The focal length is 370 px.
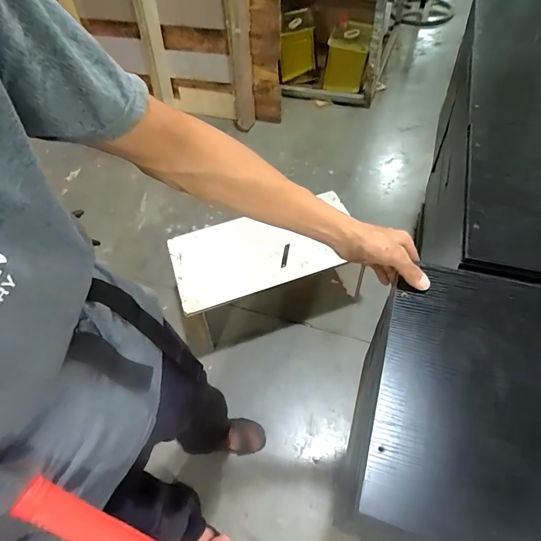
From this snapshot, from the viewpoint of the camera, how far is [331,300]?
151.3cm

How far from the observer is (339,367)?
135.0 cm

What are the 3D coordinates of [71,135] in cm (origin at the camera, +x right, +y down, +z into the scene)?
(-15.3, -10.4, 28.8)

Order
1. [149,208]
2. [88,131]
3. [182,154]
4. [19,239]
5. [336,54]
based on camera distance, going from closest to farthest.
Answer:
[19,239] < [88,131] < [182,154] < [149,208] < [336,54]

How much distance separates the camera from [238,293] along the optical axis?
47.25 inches

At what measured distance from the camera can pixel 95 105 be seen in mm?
282

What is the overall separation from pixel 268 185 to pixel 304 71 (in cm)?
255.0

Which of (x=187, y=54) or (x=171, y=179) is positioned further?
(x=187, y=54)

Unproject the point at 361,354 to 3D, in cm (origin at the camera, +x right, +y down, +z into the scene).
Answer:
(33.2, 30.5, 135.4)

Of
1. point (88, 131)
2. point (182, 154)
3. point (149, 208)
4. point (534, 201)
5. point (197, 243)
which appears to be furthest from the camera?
point (149, 208)

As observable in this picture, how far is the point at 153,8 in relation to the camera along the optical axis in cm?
232.3

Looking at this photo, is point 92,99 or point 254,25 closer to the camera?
point 92,99

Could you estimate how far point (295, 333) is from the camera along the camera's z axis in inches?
56.63

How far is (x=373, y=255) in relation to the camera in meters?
0.471

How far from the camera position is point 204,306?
1.177 meters

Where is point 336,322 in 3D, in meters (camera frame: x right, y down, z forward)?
(0.265, 0.208, 1.508)

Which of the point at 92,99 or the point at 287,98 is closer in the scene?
the point at 92,99

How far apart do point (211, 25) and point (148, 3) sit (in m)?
0.480

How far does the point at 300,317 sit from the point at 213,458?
1.910 feet

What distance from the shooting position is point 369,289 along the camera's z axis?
142.5cm

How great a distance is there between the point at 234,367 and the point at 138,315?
94.1 cm

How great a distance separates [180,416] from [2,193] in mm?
485

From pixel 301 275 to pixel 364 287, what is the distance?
32.0 centimetres
